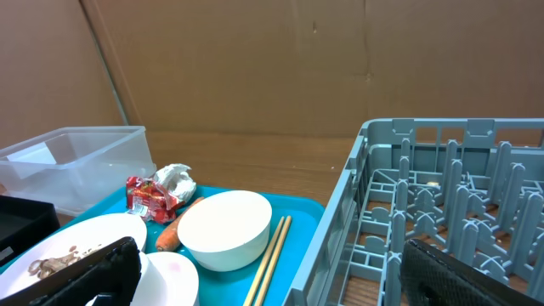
> With pixel x growing to the right, is the red shiny snack wrapper's x-coordinate smaller or larger than the gripper's in the camera image? Format: JSON
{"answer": "smaller"}
> Which way, right or left, should the robot turn its wrist to bring the red shiny snack wrapper to the middle of the picture? Format: JSON
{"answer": "left"}
